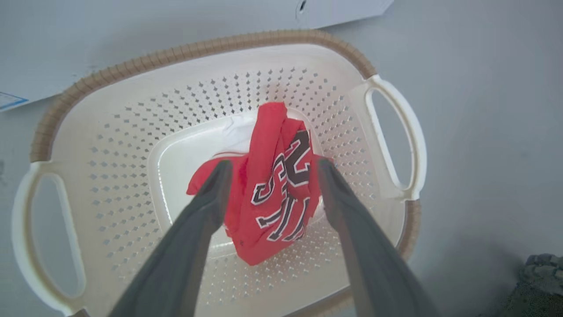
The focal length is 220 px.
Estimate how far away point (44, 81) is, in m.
0.25
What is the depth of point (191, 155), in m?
0.32
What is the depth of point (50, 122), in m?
0.17
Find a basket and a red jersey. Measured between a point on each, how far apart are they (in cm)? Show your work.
Basket: at (132, 132), depth ≈ 25.4 cm
Red jersey: at (272, 185), depth ≈ 23.9 cm
Offset in the image plane ≈ 17.6 cm
Depth offset = 25.4 - 23.9 = 1.5 cm
Total distance = √(offset in the image plane² + depth offset²) = √(17.6² + 1.5²) = 17.7 cm
